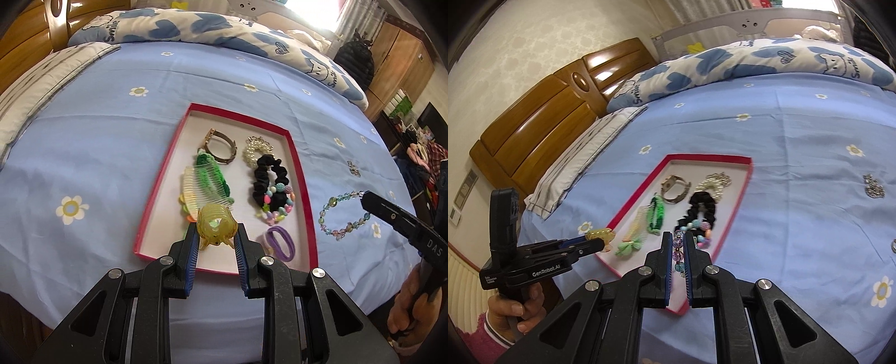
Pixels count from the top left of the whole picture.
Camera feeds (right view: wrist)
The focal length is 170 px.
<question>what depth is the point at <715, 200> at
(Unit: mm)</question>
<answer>291 mm</answer>
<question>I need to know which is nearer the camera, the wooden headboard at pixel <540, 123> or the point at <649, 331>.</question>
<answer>the point at <649, 331></answer>
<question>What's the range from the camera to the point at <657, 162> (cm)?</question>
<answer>46.2 cm</answer>
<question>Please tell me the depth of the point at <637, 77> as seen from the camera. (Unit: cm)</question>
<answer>96.1 cm</answer>
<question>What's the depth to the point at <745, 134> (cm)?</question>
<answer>39.1 cm</answer>
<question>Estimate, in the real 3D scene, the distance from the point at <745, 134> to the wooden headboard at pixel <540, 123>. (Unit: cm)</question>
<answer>109.4 cm</answer>
